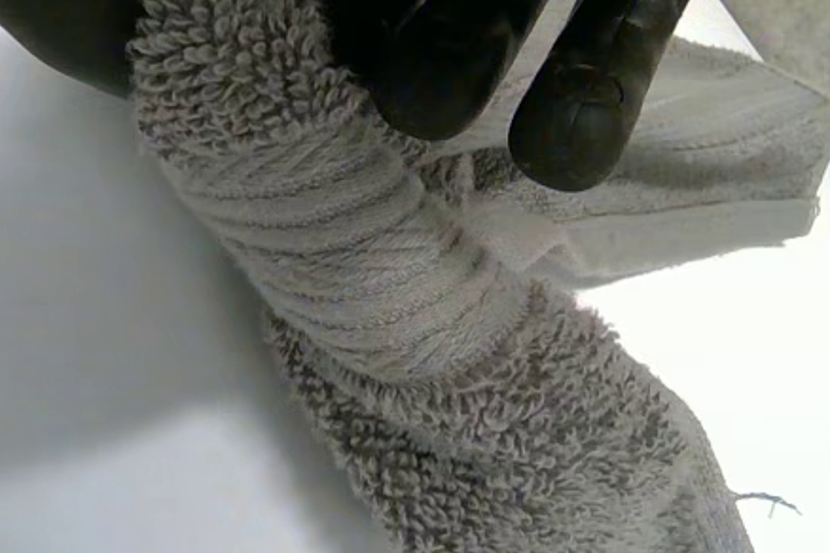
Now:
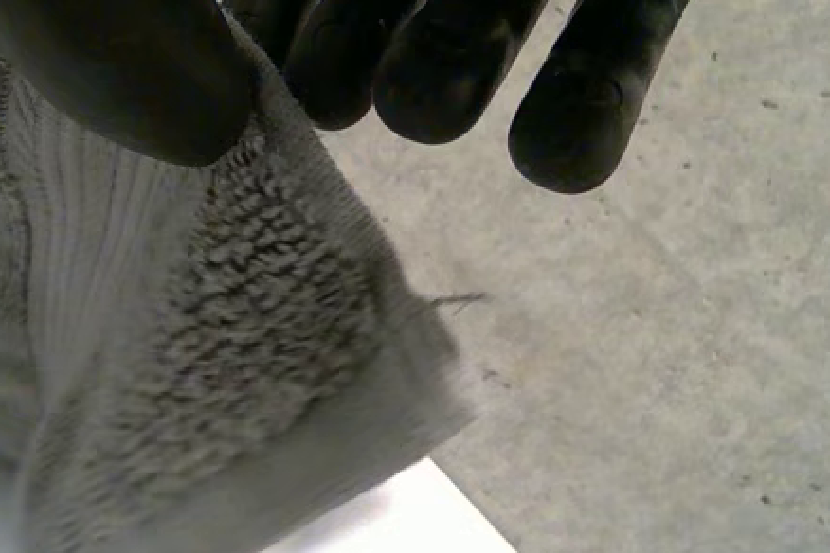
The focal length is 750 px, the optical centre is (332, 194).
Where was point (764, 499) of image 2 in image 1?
out of view
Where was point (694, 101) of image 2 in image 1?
out of view
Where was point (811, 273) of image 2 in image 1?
out of view
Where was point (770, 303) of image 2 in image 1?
out of view
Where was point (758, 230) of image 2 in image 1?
out of view
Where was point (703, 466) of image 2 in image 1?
out of view
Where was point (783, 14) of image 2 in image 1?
out of view
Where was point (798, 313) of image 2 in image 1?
out of view
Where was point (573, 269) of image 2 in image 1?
out of view
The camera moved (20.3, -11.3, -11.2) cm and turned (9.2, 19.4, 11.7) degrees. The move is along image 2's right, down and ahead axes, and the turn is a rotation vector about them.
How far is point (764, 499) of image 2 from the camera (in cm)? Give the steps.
In image 1: out of view, so can't triangulate
Depth ≈ 63.5 cm
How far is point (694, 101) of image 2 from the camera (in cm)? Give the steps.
In image 1: out of view, so can't triangulate
Depth ≈ 62.1 cm
